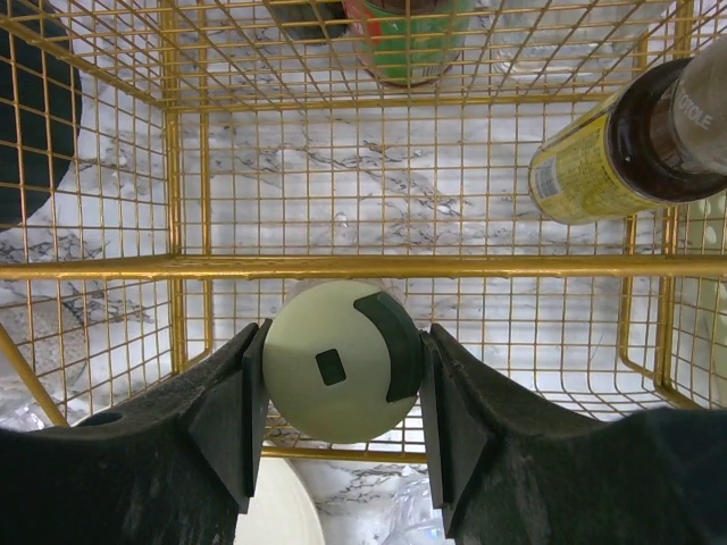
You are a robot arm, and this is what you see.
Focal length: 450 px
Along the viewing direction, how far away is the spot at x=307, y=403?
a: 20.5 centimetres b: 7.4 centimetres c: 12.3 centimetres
c
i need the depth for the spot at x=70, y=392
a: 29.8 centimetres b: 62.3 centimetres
a
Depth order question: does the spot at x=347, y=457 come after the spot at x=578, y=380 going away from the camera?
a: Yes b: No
b
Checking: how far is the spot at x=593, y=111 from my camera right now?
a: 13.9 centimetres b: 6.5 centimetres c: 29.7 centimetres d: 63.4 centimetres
a
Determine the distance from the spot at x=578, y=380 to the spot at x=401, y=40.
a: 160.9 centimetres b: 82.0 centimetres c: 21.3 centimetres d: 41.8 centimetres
c
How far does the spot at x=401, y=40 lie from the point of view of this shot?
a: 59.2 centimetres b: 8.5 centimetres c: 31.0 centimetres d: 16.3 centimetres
d
